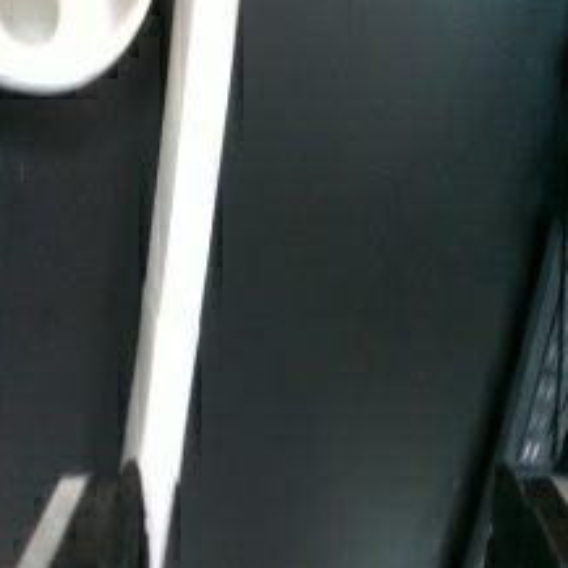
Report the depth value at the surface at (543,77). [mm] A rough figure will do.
About 358 mm

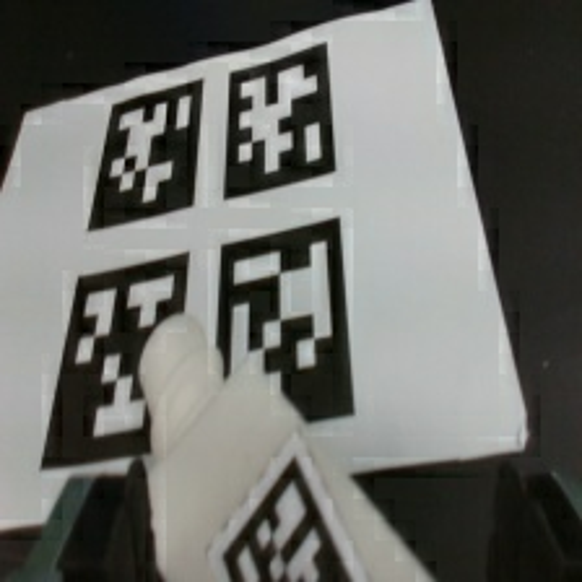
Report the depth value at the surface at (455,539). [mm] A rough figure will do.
About 115 mm

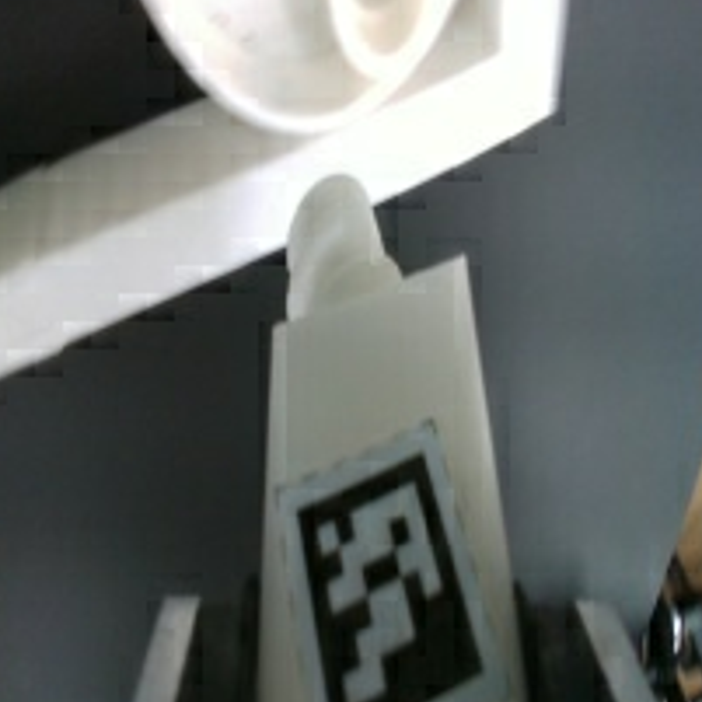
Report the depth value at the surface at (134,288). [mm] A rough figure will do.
About 180 mm

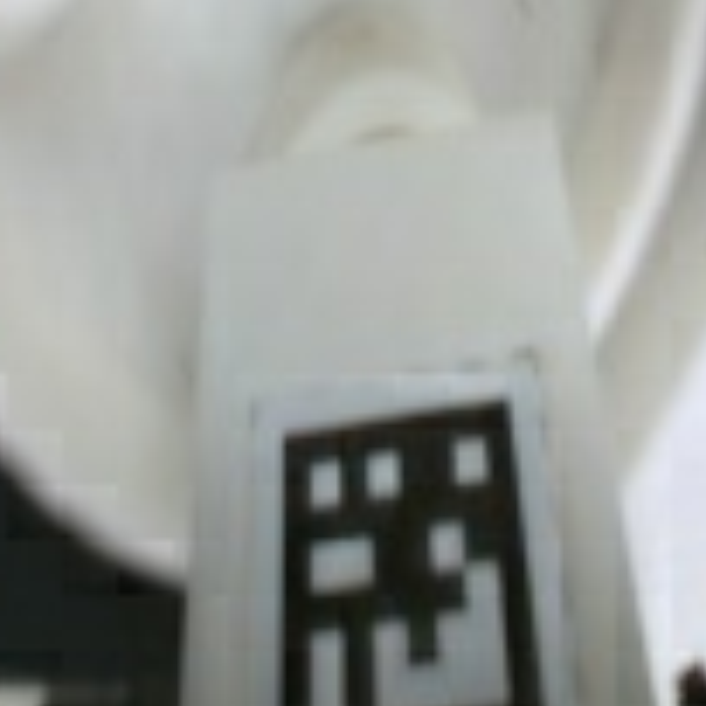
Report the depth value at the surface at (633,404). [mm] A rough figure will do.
About 137 mm

